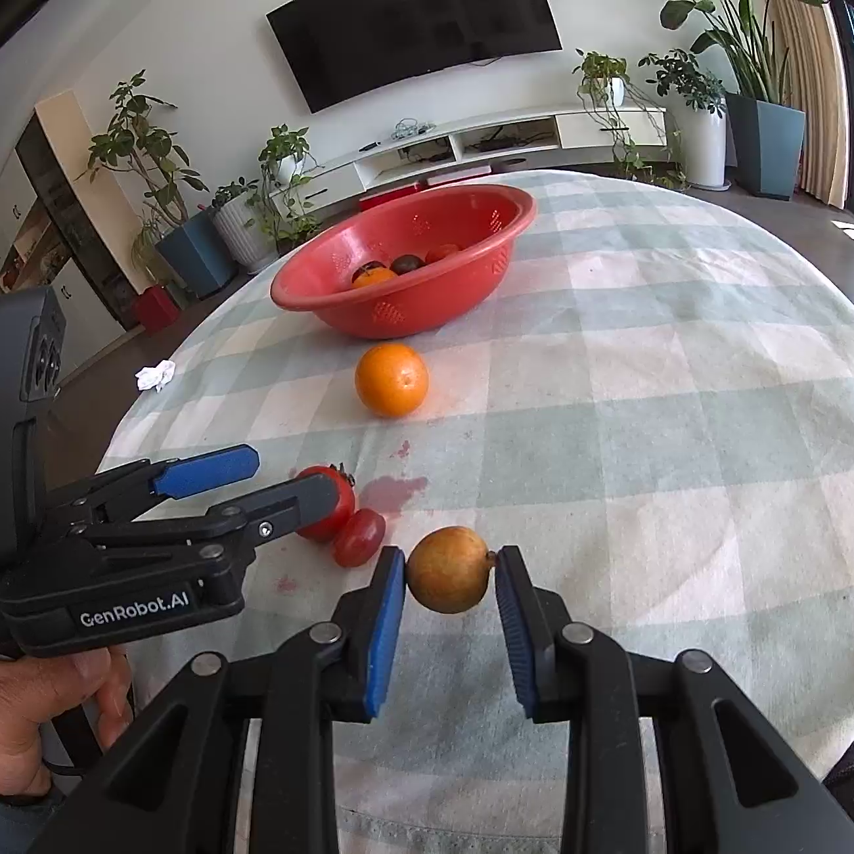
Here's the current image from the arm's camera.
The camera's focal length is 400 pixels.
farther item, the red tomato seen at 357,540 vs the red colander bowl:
red colander bowl
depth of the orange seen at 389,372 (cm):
19
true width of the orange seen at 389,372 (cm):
4
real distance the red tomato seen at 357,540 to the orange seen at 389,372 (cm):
8
